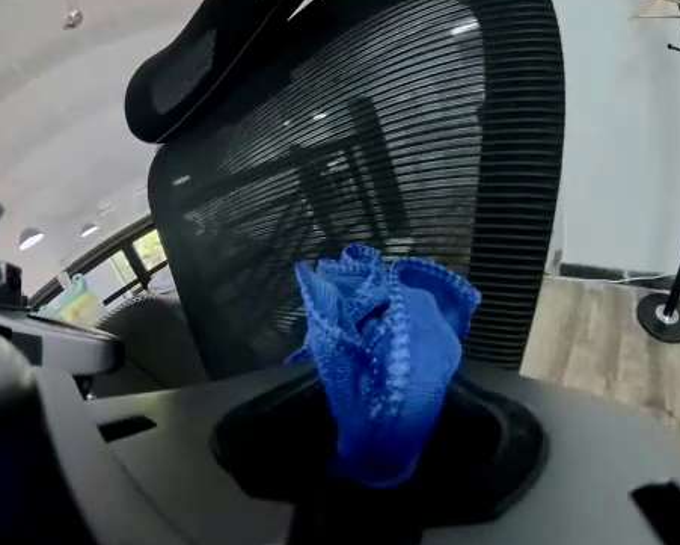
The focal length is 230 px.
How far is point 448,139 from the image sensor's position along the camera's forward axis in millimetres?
111

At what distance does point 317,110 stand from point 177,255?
0.313m

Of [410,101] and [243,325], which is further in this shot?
[243,325]

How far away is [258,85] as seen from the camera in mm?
166

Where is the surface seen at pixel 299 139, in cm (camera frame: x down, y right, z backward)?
(-10.4, -3.5, -16.5)

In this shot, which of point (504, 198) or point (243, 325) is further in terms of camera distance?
point (243, 325)

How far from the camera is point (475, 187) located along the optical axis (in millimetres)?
112

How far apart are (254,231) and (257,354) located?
0.160 m

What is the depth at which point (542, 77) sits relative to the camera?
5.9cm

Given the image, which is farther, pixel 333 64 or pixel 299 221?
pixel 299 221

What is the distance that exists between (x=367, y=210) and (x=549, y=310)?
1.195 meters

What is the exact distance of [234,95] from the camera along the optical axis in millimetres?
183

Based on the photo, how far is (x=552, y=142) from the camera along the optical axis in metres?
0.070

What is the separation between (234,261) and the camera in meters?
0.263

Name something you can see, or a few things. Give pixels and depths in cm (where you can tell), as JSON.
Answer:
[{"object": "blue cloth", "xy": [382, 361]}, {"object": "chair", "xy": [389, 165], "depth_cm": 13.0}]

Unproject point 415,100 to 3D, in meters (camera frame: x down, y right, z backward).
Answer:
(-0.103, 0.042, -0.108)

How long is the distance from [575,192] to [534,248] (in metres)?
1.162

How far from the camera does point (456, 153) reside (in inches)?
4.49
